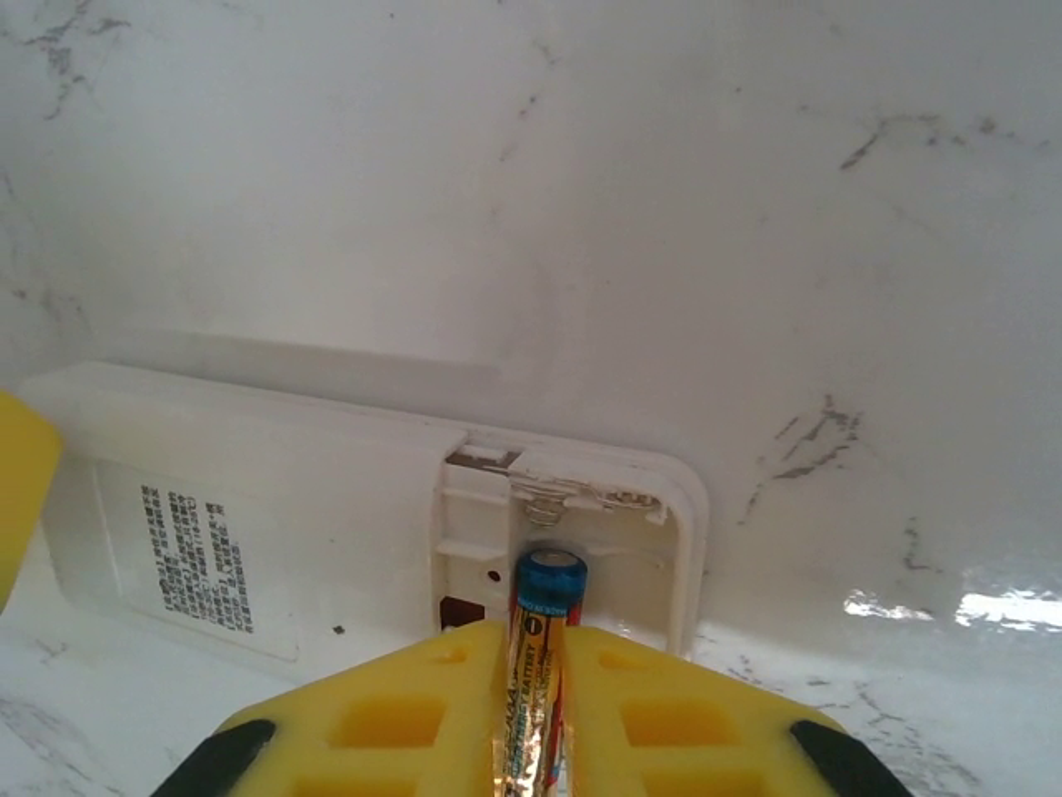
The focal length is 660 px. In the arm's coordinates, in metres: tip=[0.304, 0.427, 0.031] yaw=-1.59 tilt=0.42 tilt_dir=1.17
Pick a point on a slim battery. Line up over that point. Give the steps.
Slim battery: at (546, 616)
Going straight down, the gripper lands at: (540, 648)
Gap right in the picture ≈ 0.001 m
Gap up in the picture ≈ 0.005 m
Picture right, in the arm's axes = (cos(yaw), sin(yaw)) = (cos(-1.59), sin(-1.59)) = (-0.019, -1.000)
Picture up, in the arm's axes = (-sin(yaw), cos(yaw)) = (1.000, -0.019)
Move = gap right × picture right + gap up × picture up = 0.001 × (-0.019, -1.000) + 0.005 × (1.000, -0.019) = (0.005, -0.001) m
New position = tip + move = (0.304, 0.427) + (0.005, -0.001) = (0.309, 0.426) m
Distance to move = √(0.005² + (-0.001)²) = 0.005 m
Lined up before the move (within 0.02 m)? 0.005 < 0.02, so yes
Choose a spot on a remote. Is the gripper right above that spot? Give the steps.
Remote: at (284, 500)
Going straight down, the gripper lands at: (540, 648)
Gap right in the picture ≈ -0.041 m
Gap up in the picture ≈ 0.017 m
Picture right, in the arm's axes = (cos(yaw), sin(yaw)) = (cos(-1.59), sin(-1.59)) = (-0.019, -1.000)
Picture up, in the arm's axes = (-sin(yaw), cos(yaw)) = (1.000, -0.019)
Move = gap right × picture right + gap up × picture up = -0.041 × (-0.019, -1.000) + 0.017 × (1.000, -0.019) = (0.018, 0.041) m
New position = tip + move = (0.304, 0.427) + (0.018, 0.041) = (0.322, 0.468) m
Distance to move = √(0.018² + 0.041²) = 0.045 m
Lined up (within 0.02 m)? 0.045 ≥ 0.02, so no
